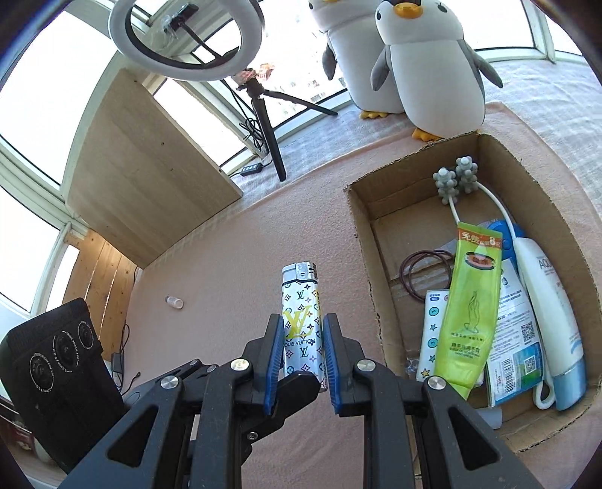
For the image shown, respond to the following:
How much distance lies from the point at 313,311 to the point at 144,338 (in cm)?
59.8

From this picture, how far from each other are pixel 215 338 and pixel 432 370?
30.5 centimetres

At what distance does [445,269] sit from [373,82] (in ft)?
0.840

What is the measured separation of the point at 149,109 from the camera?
0.986 feet

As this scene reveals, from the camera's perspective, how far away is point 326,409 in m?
0.196

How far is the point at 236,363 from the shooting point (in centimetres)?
7.9

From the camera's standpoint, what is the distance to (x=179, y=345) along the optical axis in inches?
15.07

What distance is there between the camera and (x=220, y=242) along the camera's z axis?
438 millimetres

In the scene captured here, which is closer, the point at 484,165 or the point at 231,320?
the point at 484,165

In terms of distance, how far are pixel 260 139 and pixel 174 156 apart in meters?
0.184

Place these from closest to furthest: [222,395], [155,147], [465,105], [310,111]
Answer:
[222,395], [465,105], [155,147], [310,111]

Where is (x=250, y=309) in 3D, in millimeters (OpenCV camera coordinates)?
(-72, 67, 313)

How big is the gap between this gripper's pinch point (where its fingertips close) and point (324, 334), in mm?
21

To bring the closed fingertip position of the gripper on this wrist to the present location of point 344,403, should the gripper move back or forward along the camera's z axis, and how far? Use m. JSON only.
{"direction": "back", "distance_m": 0.064}

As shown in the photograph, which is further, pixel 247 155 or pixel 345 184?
pixel 247 155

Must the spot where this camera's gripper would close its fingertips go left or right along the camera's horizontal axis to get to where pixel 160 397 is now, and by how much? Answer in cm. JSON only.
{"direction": "left", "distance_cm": 4.7}

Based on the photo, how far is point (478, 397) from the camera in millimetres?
122

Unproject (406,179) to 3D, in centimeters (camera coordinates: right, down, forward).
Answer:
(10.6, -8.3, 20.8)

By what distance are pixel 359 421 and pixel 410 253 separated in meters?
0.170

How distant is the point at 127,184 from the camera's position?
434 mm

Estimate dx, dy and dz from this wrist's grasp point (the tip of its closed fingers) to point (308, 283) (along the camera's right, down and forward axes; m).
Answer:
(0.003, -0.023, 0.009)

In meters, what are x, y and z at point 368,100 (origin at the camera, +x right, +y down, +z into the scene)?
(0.112, -0.273, 0.314)

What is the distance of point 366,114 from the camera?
1.161ft

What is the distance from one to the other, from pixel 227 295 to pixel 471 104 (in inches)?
17.29

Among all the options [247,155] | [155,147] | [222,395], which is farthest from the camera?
[247,155]

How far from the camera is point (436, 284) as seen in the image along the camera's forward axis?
0.187 m

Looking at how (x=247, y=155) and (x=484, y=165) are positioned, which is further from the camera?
(x=247, y=155)
